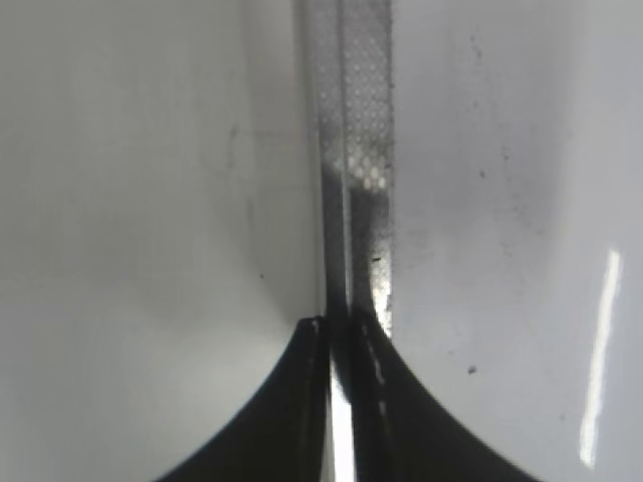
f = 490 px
Prompt: What distance separates the spot at (134,133) from the camera in cm? Roughly is fine. Format: JSON
Response: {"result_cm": 11}

Prompt: What's the depth to the spot at (635,344) in cm? Roughly is fine. Format: JSON
Response: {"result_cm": 14}

Prompt: Determine whether the spot at (576,383) is located at a distance greater than 31 cm from the camera. Format: JSON
Response: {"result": false}

